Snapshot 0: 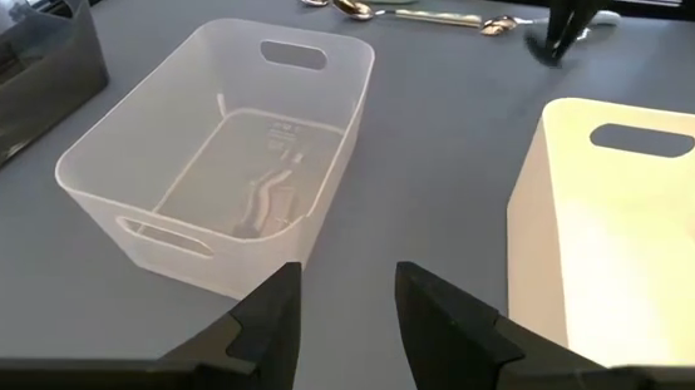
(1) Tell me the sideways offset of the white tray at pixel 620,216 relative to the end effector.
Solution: 8.2in right, roughly.
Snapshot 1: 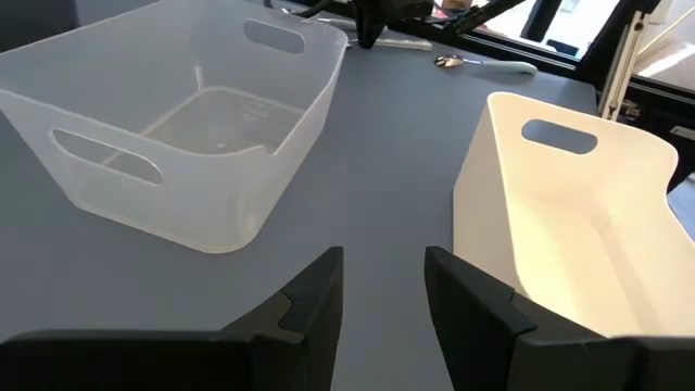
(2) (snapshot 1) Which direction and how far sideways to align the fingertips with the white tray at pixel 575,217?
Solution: That's 6.9in right.
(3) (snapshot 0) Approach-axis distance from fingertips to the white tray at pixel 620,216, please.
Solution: 6.7in in the pointing direction.
